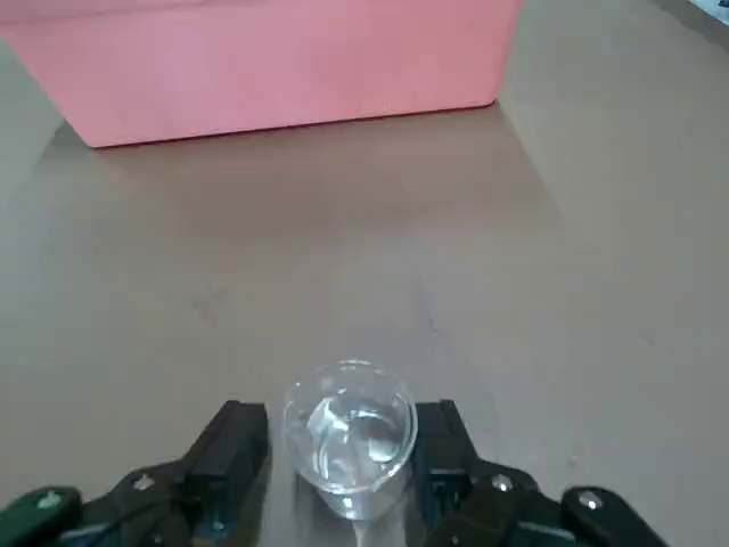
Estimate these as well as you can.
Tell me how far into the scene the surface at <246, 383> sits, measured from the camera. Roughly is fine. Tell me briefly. I'd estimate 19cm.
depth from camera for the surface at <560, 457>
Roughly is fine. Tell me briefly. The depth is 16cm.
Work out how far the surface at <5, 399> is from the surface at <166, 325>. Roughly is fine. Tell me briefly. My estimate is 7cm.
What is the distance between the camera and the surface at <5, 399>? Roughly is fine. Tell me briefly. I'd say 19cm.
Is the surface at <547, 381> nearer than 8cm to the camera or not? nope
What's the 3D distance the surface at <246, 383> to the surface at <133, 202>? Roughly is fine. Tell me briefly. Around 16cm, point to point.
